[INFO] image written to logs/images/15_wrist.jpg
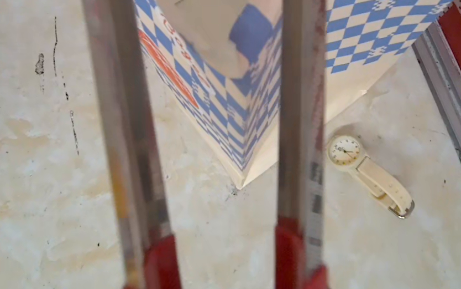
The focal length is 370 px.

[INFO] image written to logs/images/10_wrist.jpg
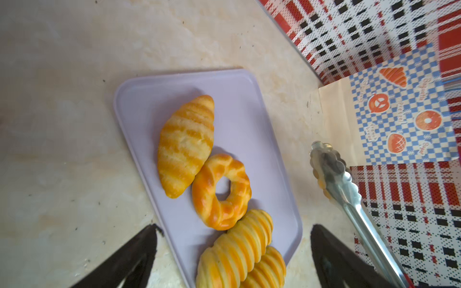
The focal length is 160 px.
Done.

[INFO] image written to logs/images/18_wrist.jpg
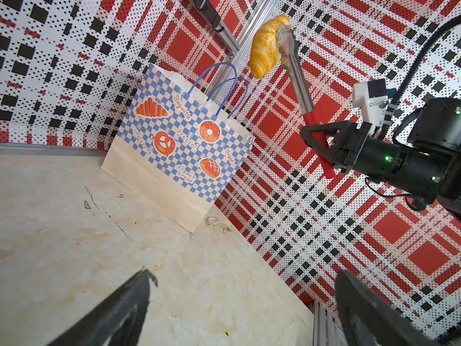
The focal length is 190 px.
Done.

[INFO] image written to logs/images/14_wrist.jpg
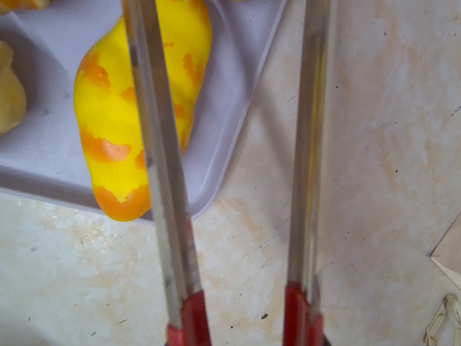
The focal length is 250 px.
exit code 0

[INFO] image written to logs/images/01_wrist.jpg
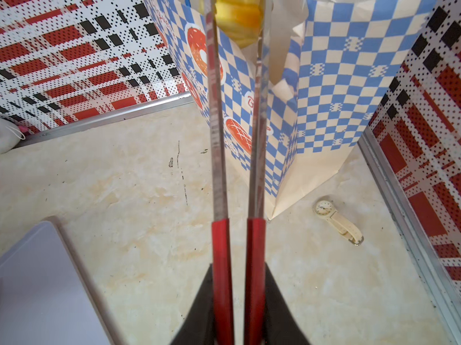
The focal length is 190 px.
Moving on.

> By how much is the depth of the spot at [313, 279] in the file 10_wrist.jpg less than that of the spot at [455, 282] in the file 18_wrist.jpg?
0.081 meters.
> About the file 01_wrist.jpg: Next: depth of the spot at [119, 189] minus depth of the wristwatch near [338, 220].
0.136 meters.
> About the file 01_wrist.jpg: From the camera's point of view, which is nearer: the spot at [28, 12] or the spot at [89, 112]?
The spot at [28, 12].
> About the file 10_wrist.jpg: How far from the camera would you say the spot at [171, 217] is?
0.211 meters.
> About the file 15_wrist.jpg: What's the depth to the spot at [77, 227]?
0.351 meters.
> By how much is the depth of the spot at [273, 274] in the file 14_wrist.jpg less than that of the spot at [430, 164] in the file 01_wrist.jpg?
0.064 meters.
